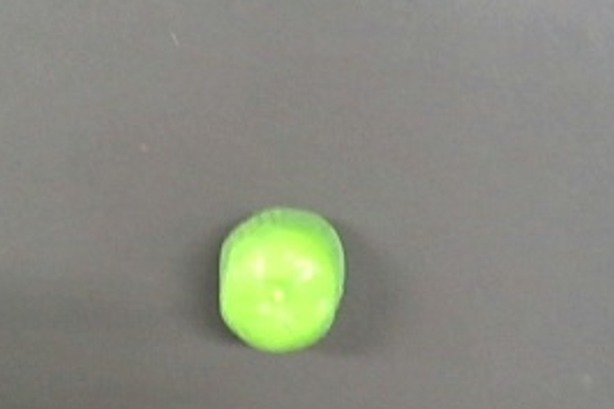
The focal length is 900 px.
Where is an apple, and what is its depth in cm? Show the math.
Location: (280, 280)
Endpoints: (281, 209), (281, 352)
Apparent size = 352 − 209 = 143 px
Physical size ≈ 7.6 cm
Depth = focal length × physical size / apparent size = 900 × 7.6 / 143 = 47.8 cm
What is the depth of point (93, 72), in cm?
50.1
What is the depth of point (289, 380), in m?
0.531
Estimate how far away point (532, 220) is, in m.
0.509
